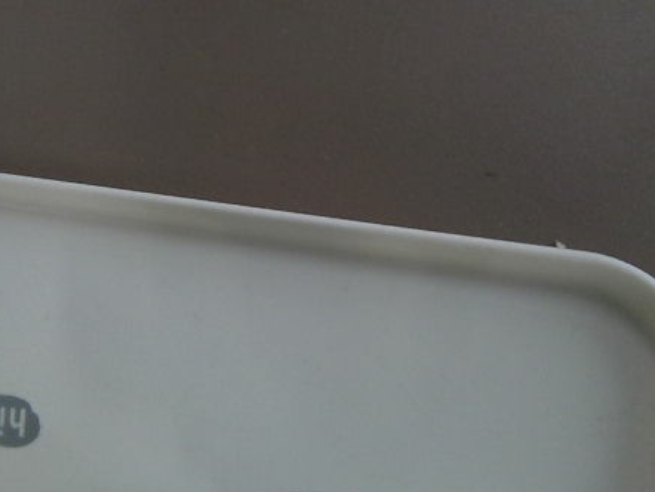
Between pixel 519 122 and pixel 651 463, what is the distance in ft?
0.327

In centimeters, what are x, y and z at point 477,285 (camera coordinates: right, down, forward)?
(4.3, 1.1, 20.1)

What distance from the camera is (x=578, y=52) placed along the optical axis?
0.677ft

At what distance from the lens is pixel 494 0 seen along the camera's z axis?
0.213m

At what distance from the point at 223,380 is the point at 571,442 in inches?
3.97

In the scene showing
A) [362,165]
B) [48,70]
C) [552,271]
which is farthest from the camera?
[48,70]

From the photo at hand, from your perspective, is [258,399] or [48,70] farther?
[48,70]

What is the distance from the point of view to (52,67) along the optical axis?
0.239m

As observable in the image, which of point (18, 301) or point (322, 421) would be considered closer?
point (322, 421)

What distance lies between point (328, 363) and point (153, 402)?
57mm

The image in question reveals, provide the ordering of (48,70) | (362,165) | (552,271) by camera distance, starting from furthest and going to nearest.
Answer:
(48,70), (362,165), (552,271)

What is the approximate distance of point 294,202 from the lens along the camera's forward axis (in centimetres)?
21.6

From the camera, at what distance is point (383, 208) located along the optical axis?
0.211 meters

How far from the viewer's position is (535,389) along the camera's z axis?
194 millimetres

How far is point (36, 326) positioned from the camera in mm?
226

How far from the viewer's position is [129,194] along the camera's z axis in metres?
0.217

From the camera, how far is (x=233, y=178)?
0.221m

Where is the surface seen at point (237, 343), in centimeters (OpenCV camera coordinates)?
(-2.8, 3.0, 21.2)

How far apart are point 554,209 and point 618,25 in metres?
0.058

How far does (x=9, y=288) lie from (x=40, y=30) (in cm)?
9.4

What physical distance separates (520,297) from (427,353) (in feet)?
0.101

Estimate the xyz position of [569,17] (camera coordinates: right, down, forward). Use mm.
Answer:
(73, -69, 208)

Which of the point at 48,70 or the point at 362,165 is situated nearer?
the point at 362,165
